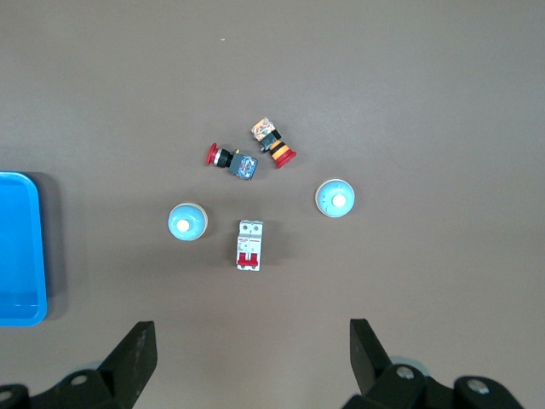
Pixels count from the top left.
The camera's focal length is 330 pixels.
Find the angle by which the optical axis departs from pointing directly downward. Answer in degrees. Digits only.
9
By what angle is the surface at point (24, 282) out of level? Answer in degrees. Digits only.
1
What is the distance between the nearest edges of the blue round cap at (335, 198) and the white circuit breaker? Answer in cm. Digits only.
9
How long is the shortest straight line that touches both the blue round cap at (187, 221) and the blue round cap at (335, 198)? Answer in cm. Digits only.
18
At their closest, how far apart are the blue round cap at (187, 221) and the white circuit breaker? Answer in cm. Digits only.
6
